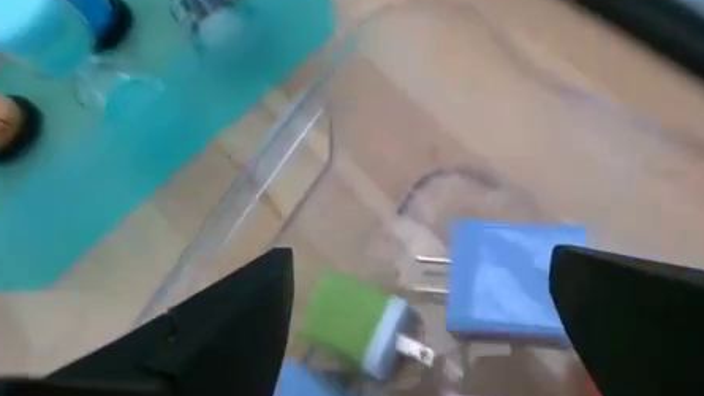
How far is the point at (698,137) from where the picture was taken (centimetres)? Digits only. 22.9
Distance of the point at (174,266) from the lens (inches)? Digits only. 10.9
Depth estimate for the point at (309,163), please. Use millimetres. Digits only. 276
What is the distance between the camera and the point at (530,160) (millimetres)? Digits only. 246
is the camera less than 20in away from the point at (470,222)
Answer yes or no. yes
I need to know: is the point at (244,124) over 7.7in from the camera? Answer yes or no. yes
